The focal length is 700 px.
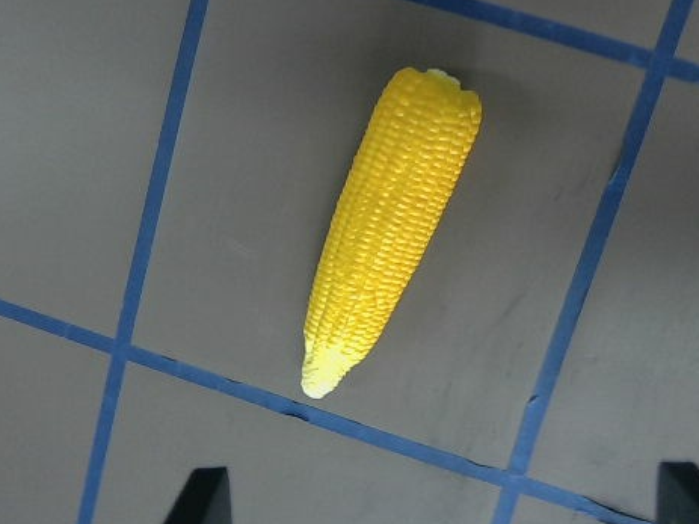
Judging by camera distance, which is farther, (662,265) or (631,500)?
(631,500)

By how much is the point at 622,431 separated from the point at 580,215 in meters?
0.121

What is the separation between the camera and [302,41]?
14.41 inches

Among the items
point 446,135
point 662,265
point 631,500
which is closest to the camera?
point 446,135

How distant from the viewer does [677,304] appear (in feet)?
1.175

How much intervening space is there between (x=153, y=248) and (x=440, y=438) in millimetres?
196

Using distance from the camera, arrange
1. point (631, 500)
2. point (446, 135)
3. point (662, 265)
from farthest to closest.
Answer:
point (631, 500), point (662, 265), point (446, 135)

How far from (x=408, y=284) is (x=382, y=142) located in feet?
0.297

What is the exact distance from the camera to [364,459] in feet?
1.342

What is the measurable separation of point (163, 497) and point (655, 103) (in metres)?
0.360

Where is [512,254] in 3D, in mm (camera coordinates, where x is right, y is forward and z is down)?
(87, 369, -4)

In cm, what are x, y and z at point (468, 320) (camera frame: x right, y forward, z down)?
(6.5, 38.1, 3.2)

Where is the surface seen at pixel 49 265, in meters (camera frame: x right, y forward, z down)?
(-0.176, 0.420, 0.001)

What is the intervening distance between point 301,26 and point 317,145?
63 mm

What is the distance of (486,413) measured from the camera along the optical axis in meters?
0.390

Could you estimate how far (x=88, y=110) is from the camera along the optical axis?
395 mm

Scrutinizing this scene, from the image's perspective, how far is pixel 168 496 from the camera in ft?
1.435

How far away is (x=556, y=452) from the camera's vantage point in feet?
1.269

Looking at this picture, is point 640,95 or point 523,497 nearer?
point 640,95

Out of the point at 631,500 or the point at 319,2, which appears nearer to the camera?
the point at 319,2

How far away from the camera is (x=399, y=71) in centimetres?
33.2

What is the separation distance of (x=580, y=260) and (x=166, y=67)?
9.69 inches

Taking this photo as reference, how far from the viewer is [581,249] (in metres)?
0.362
